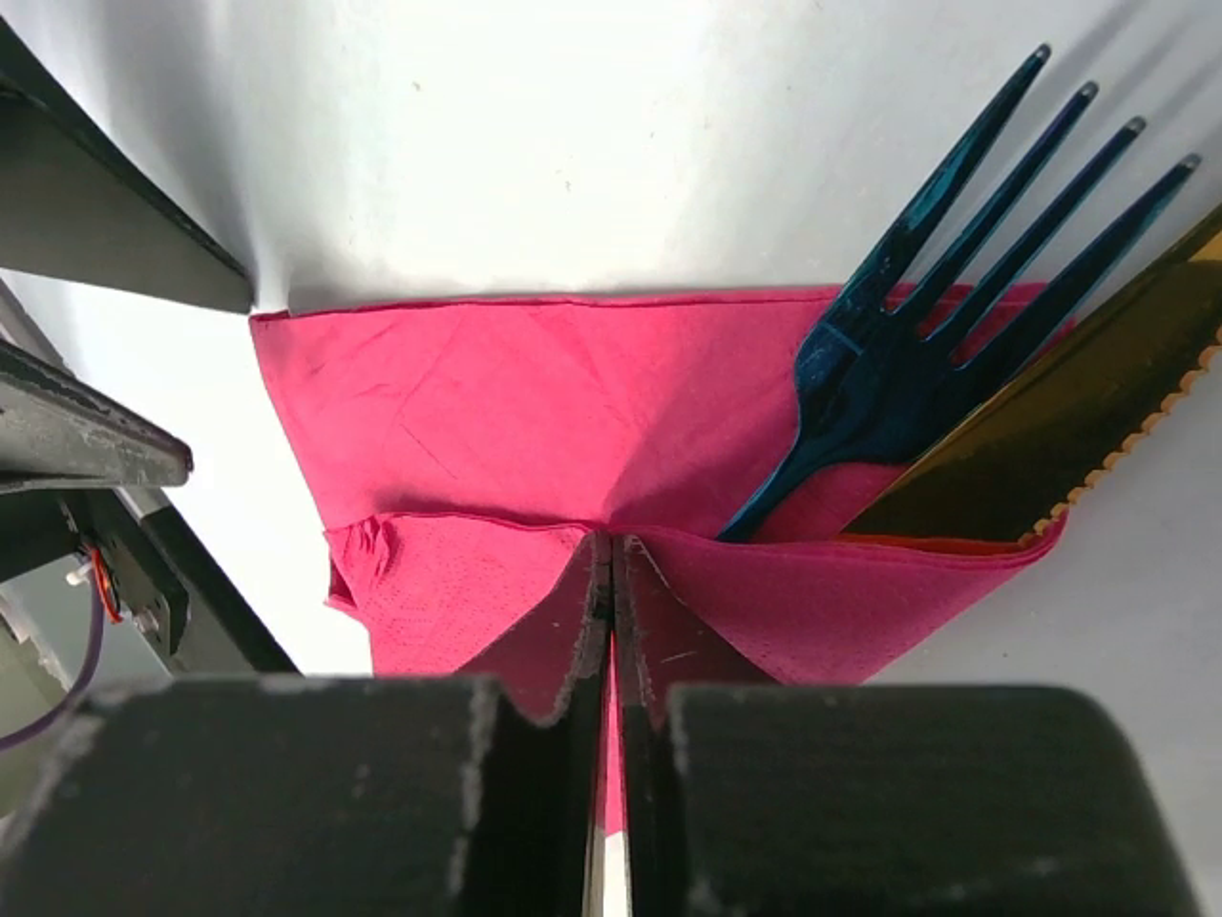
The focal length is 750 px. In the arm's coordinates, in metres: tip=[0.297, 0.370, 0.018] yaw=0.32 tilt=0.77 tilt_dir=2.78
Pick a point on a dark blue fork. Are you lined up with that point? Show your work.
Dark blue fork: pixel (883, 377)
Going straight down, the gripper lands at: (613, 548)
Offset right in the image ~ 0.049 m
Offset up in the image ~ 0.046 m
Image right, in the arm's axes = (cos(yaw), sin(yaw)) = (cos(0.32), sin(0.32)) = (0.949, 0.315)
Image up, in the arm's axes = (-sin(yaw), cos(yaw)) = (-0.315, 0.949)
Move = offset right * image right + offset up * image up = 0.049 * (0.949, 0.315) + 0.046 * (-0.315, 0.949) = (0.032, 0.059) m
New position = tip + move = (0.297, 0.370) + (0.032, 0.059) = (0.329, 0.429) m
Distance to move = sqrt(0.032**2 + 0.059**2) = 0.067 m
Lined up (within 0.02 m)? 0.067 >= 0.02, so no
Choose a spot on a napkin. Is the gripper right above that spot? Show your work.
Napkin: pixel (516, 413)
Going straight down, the gripper lands at: (613, 548)
Offset right in the image ~ -0.026 m
Offset up in the image ~ 0.022 m
Image right, in the arm's axes = (cos(yaw), sin(yaw)) = (cos(0.32), sin(0.32)) = (0.949, 0.315)
Image up, in the arm's axes = (-sin(yaw), cos(yaw)) = (-0.315, 0.949)
Move = offset right * image right + offset up * image up = -0.026 * (0.949, 0.315) + 0.022 * (-0.315, 0.949) = (-0.032, 0.013) m
New position = tip + move = (0.297, 0.370) + (-0.032, 0.013) = (0.265, 0.383) m
Distance to move = sqrt((-0.032)**2 + 0.013**2) = 0.035 m
Lined up (within 0.02 m)? 0.035 >= 0.02, so no
